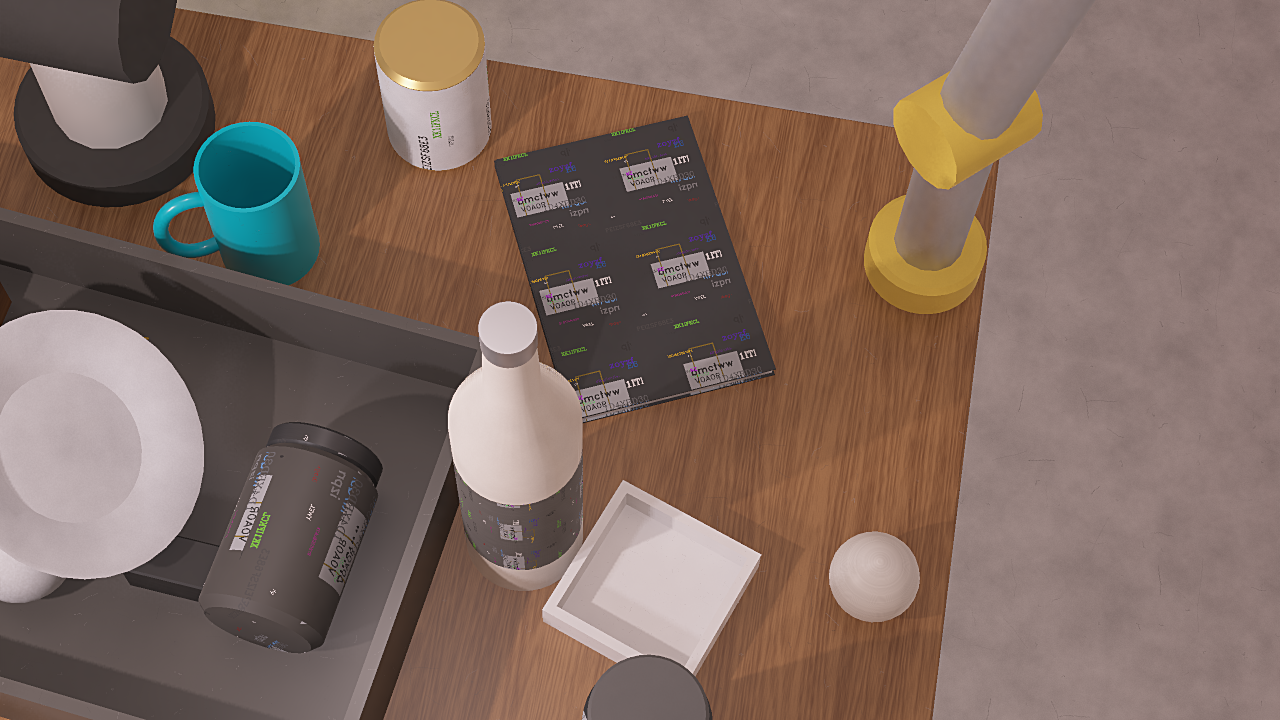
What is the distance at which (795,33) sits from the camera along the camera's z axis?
2.303 m

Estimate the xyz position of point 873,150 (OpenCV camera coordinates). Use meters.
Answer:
(0.167, -0.150, 1.418)

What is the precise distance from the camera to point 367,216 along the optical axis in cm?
138.4

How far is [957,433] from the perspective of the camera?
132.3 cm

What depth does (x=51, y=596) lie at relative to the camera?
1.256 metres

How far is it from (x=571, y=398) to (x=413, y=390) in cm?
24.2

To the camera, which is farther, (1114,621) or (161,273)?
(1114,621)

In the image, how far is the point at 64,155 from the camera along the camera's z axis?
53.51 inches

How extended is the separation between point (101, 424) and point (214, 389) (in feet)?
0.362

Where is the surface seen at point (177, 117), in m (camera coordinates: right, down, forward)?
(-0.321, -0.168, 1.375)

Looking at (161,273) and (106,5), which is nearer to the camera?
(106,5)

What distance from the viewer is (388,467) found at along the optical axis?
129.9 cm

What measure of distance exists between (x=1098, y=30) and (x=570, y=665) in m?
1.345

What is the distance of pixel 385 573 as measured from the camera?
4.159ft

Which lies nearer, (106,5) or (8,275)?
(106,5)

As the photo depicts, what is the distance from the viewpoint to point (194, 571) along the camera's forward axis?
1232 mm

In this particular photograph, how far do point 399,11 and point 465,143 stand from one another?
0.343 ft
